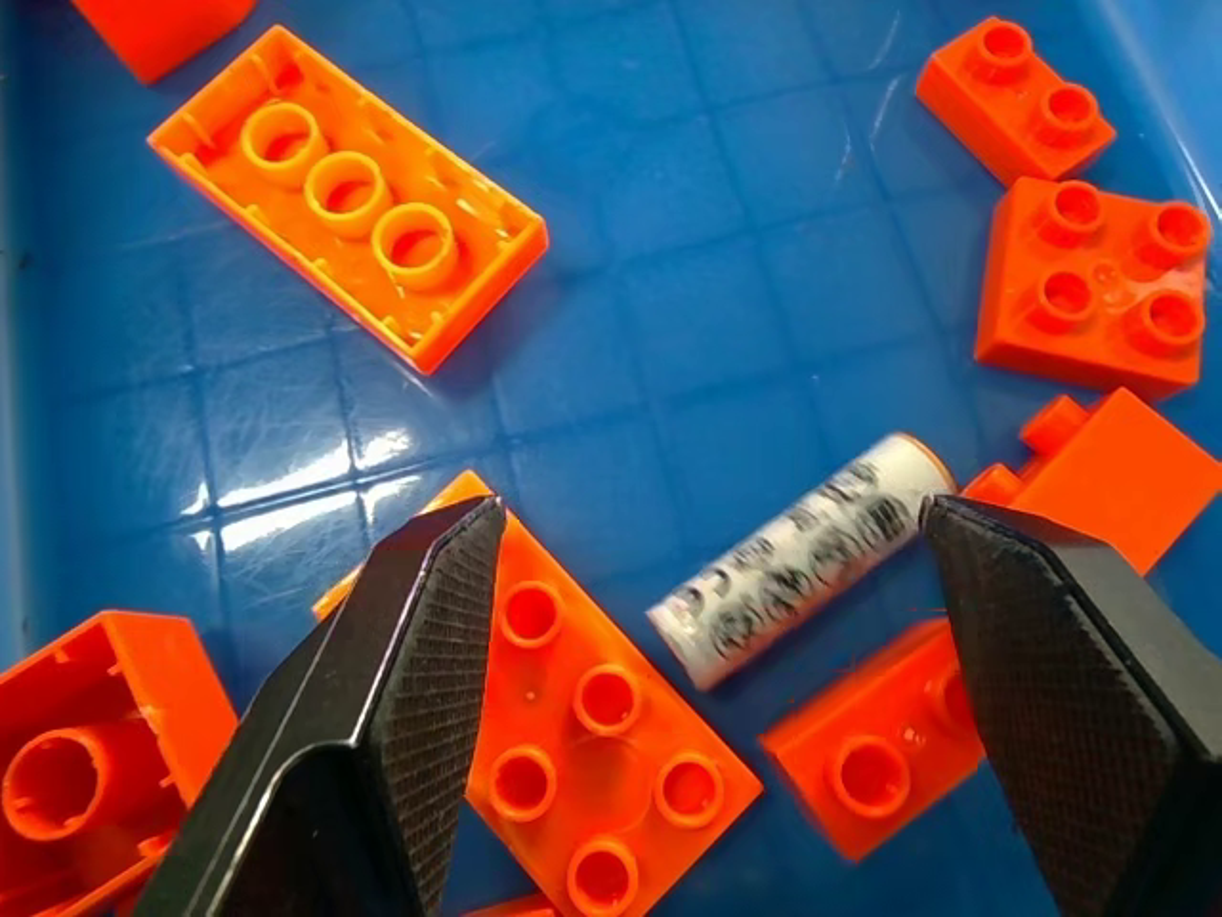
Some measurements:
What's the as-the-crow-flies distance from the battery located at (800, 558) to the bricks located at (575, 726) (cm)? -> 4.1 cm
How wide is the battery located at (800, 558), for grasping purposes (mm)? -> 14 mm
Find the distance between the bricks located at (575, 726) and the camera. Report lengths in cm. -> 10.6 cm
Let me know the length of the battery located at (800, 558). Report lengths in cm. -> 5.1 cm
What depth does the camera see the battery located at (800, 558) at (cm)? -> 11.2 cm
